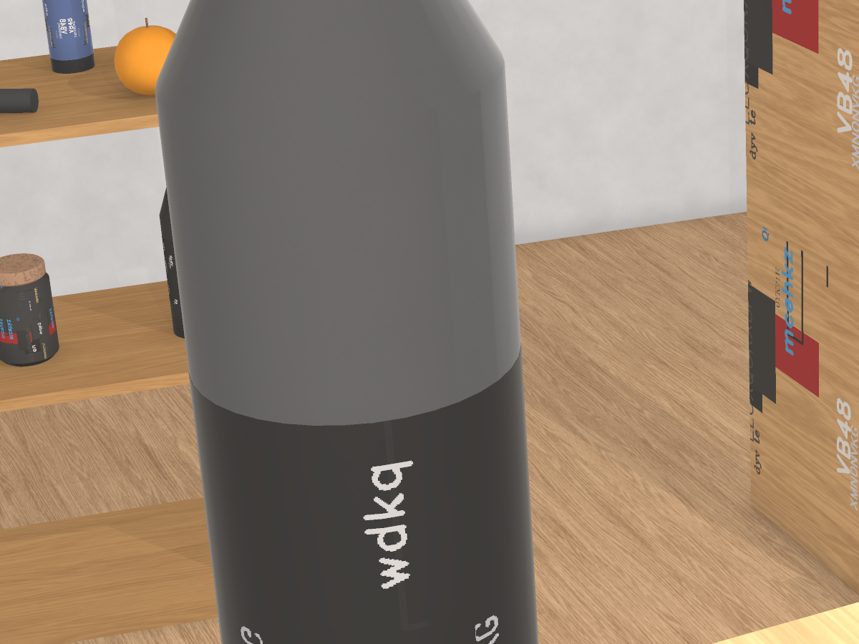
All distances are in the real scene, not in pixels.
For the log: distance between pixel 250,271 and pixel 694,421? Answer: The distance is about 2.41 metres.
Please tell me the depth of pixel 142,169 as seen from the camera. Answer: Its depth is about 3.37 metres.
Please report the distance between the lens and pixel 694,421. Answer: The camera is 2.93 metres from pixel 694,421.
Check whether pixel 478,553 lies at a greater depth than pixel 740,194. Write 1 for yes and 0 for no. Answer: 0
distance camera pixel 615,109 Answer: The depth is 3.49 metres.
